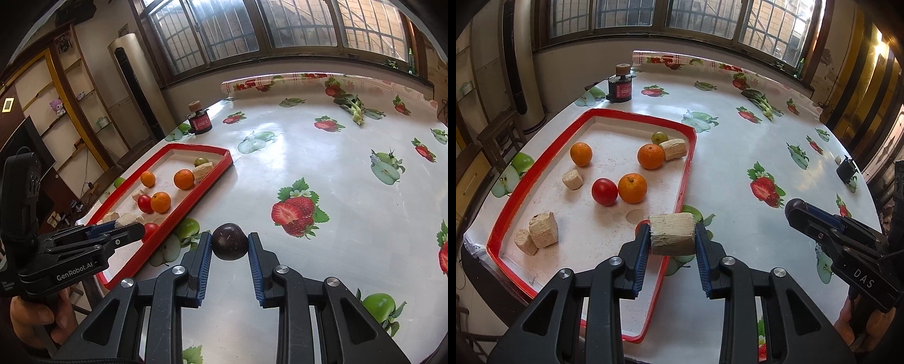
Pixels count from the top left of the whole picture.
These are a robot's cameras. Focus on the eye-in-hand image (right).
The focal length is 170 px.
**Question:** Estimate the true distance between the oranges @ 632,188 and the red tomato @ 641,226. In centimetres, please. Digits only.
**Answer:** 7.9

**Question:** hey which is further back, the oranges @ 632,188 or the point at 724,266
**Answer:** oranges @ 632,188

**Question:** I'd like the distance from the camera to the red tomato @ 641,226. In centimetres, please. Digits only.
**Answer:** 11.5

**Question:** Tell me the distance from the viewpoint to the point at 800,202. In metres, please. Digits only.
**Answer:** 0.133

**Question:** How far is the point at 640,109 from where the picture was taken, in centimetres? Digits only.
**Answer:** 35.5

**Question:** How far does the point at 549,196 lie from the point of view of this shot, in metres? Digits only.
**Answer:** 0.191

